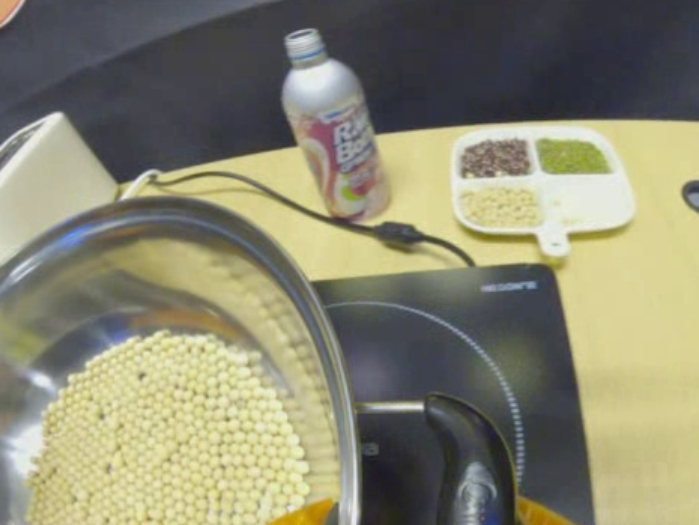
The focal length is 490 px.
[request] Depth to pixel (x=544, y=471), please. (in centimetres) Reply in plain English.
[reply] Approximately 19.9 cm.
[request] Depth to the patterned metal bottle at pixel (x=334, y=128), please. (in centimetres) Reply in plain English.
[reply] Approximately 36.5 cm.
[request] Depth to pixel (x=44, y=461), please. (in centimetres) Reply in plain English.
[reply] Approximately 22.0 cm.
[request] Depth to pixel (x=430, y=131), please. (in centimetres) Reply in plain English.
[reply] Approximately 52.6 cm.
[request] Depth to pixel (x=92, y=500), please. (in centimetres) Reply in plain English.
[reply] Approximately 19.6 cm.
